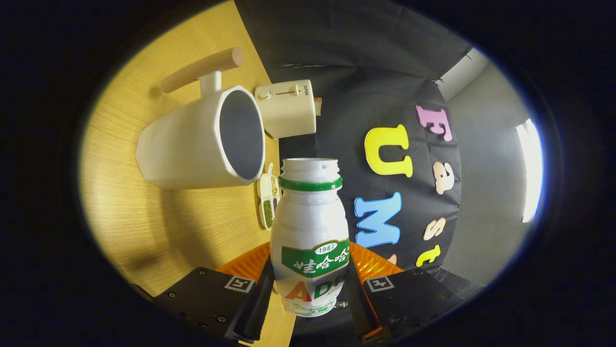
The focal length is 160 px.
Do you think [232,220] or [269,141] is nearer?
[232,220]

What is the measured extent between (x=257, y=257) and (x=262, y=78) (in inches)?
22.83

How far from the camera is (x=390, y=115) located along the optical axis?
2.388 feet

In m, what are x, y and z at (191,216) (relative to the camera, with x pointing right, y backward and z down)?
(-0.122, -0.125, 0.043)

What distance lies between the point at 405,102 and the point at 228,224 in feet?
3.480

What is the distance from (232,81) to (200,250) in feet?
1.026

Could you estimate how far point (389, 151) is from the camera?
73.9 centimetres

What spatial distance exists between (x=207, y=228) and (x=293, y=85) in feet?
1.251

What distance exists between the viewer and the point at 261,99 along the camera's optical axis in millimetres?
320

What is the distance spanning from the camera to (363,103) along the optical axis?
2.361 ft

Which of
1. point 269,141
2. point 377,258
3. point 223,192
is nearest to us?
point 377,258

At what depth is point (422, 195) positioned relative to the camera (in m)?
0.756

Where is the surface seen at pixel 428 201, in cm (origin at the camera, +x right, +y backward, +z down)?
(71.5, -76.0, 15.3)

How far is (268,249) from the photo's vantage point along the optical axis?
0.396ft

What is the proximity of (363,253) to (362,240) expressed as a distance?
0.750m

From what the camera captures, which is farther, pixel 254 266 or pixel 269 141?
pixel 269 141

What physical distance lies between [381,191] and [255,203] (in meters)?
0.643

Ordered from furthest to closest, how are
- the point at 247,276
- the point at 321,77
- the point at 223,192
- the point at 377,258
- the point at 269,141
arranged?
the point at 321,77
the point at 269,141
the point at 223,192
the point at 377,258
the point at 247,276

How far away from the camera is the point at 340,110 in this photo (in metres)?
0.721

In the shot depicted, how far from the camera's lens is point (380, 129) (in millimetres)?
731

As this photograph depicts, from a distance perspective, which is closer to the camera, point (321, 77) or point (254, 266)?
point (254, 266)

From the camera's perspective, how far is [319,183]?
85 millimetres

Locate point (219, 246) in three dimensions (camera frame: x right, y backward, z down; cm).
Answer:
(-11.7, -16.2, 9.9)
